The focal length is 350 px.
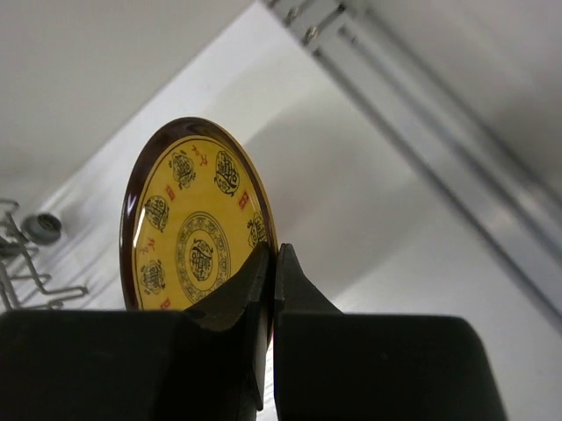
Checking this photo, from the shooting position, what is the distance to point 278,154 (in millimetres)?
295

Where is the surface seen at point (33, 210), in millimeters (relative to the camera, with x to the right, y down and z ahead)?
(-277, 2, 370)

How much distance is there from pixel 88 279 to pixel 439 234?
32.7 centimetres

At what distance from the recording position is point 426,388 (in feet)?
0.095

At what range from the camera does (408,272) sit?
0.252 m

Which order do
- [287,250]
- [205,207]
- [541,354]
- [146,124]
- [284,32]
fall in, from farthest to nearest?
[146,124] → [284,32] → [541,354] → [205,207] → [287,250]

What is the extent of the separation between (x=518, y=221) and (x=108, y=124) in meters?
0.366

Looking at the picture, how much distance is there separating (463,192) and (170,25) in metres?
0.274

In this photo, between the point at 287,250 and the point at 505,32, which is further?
the point at 505,32

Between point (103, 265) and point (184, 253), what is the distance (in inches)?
8.05

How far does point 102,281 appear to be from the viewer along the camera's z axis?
0.336 metres

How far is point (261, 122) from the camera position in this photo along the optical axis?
0.304 metres

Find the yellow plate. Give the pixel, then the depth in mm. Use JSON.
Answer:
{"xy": [197, 220], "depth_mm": 176}

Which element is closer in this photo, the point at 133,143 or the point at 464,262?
the point at 464,262

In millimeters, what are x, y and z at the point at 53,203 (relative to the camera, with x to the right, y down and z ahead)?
(-255, -4, 369)

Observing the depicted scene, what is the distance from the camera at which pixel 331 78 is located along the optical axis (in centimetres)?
29.1

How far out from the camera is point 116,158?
1.145ft

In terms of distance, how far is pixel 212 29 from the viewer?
0.319 m
